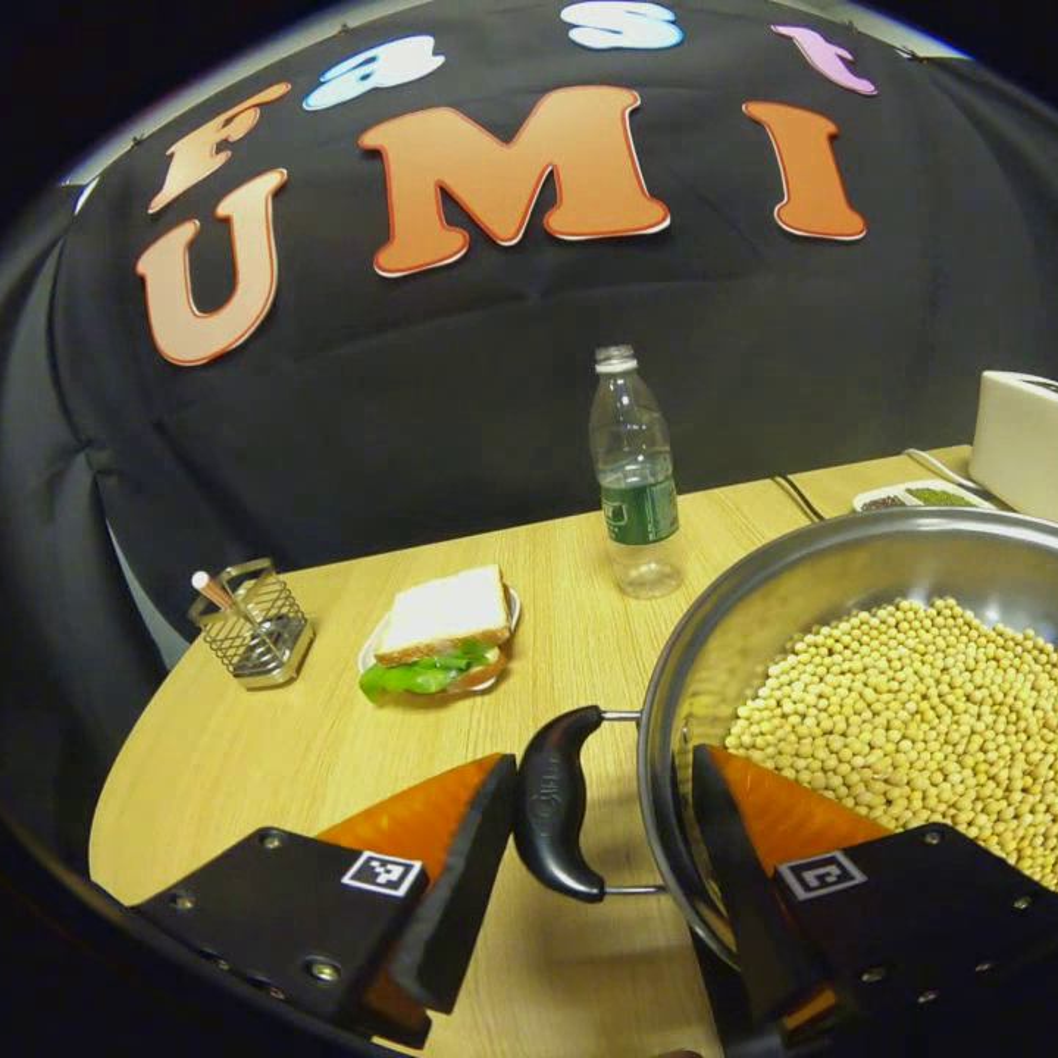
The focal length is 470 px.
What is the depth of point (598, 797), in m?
0.229
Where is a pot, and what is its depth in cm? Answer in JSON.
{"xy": [825, 578], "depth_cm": 21.6}
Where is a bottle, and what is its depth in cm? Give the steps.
Pixel: (629, 435)
Opposite edges: (597, 477), (672, 465)
Size in pixels = √((672 − 597)² + (477 − 465)²) = 76 px
Real size ≈ 5.6 cm
Depth = focal length × real size ÷ size in pixels = 470 × 5.6 ÷ 76 = 34.6 cm
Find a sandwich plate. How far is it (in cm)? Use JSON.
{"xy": [485, 685], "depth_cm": 31.8}
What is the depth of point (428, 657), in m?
0.319
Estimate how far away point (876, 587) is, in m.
0.223
